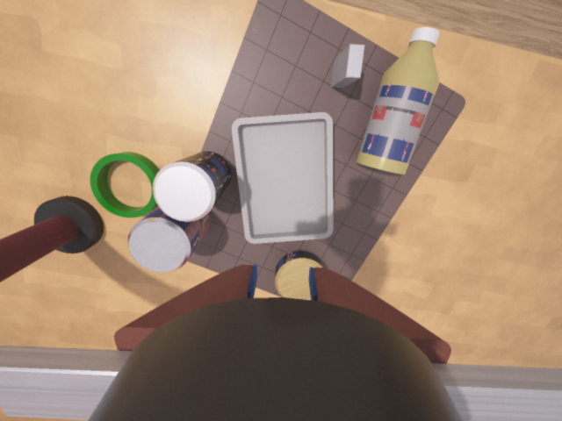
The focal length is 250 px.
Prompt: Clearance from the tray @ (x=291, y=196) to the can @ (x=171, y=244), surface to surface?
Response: 0.054 m

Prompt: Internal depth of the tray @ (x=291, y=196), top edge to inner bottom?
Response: 0.017 m

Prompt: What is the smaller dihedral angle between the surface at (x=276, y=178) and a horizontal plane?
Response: 0 deg

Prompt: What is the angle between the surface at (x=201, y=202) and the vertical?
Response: 90 deg

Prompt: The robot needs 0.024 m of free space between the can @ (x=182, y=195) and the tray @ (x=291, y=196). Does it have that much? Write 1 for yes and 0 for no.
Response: 0

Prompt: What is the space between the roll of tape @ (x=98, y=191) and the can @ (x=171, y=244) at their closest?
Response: 0.009 m

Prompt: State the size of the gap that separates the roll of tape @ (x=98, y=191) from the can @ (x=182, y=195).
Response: 0.039 m

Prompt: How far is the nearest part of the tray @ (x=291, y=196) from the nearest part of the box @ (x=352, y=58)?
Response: 0.035 m

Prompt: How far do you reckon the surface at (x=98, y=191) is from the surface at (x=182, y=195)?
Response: 0.186 m

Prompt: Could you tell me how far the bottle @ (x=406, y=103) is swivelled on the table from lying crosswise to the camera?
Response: 77 deg

